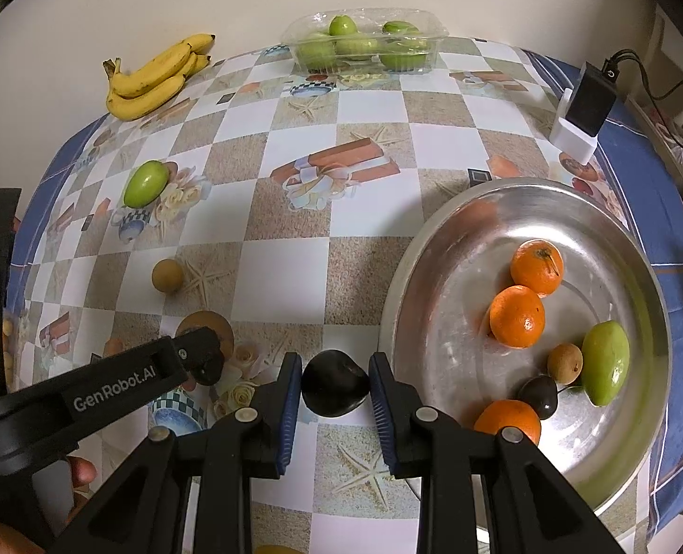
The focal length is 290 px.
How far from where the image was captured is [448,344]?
0.162 metres

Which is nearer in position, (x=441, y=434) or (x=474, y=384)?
(x=441, y=434)

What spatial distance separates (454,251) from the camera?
17.2 centimetres

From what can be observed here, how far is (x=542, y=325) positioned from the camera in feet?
0.440

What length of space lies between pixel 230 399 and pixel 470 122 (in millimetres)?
309

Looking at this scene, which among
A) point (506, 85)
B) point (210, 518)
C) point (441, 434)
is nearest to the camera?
point (210, 518)

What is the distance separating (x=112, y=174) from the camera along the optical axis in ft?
0.944

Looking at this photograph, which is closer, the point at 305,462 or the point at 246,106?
the point at 305,462

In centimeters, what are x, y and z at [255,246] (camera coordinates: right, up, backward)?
(-6.4, 2.3, -20.6)

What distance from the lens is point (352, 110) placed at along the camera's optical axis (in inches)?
9.84

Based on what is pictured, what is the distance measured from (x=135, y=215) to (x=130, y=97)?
0.922 ft

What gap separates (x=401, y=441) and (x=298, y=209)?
18.0 centimetres

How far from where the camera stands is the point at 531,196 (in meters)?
0.164

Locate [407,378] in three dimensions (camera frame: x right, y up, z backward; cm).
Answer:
(3.5, -5.3, -14.3)

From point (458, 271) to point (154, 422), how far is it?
24.3 centimetres

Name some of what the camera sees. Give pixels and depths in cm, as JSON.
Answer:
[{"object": "silver plate", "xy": [427, 256], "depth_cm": 15.7}, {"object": "big dark fruit", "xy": [333, 381], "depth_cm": 11.9}]

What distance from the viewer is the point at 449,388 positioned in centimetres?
15.2

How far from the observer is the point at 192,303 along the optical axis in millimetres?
196
